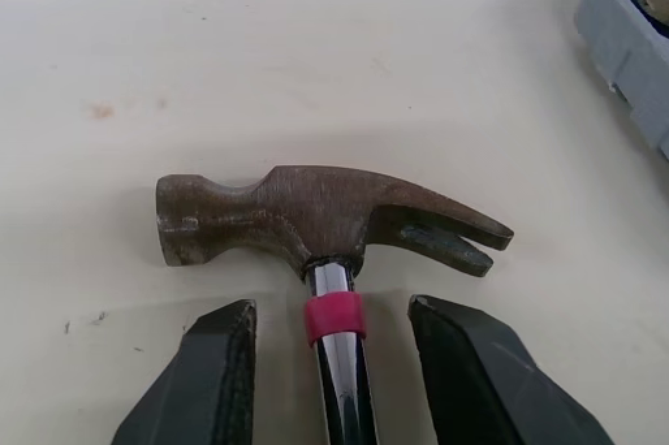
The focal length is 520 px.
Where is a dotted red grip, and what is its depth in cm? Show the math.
Position in the image: (331, 314)
Opposite edges: (304, 322), (362, 312)
Span in pixels = √((362 - 304)² + (322 - 312)²) = 59 px
Physical span ≈ 1.1 cm
Depth = focal length · physical span / span in pixels = 520 · 1.1 / 59 = 9.7 cm
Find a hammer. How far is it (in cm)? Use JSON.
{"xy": [314, 216], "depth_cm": 10.2}
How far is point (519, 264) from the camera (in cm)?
11.5
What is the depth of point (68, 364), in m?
0.102
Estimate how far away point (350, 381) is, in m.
0.087
